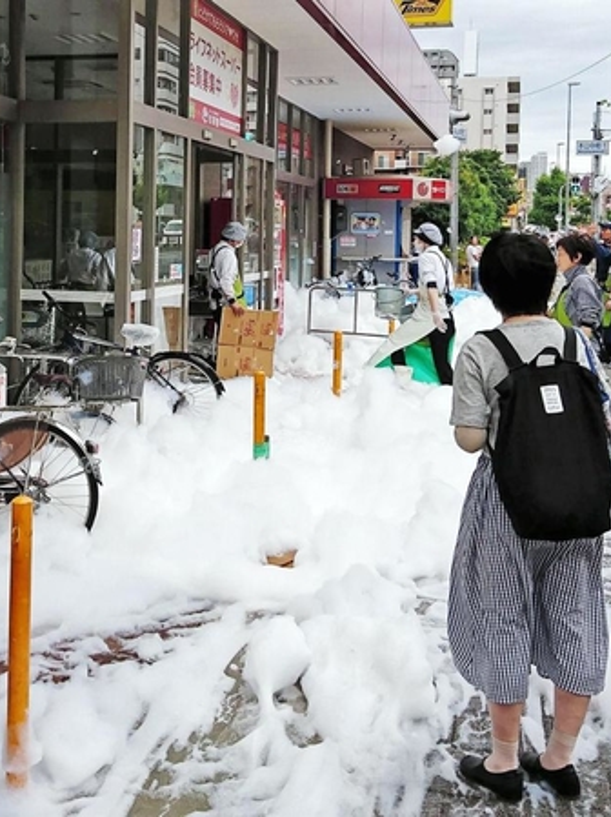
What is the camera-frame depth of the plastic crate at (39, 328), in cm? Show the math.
Edge pixels: (43, 304), (43, 347)
Real size across the view: about 33.7 cm
Size in the image = 347 - 304 = 43 px
Focal length: about 1220 px
Depth = focal length * real size / size in the image = 1220 * 33.7 / 43 = 956.1 cm
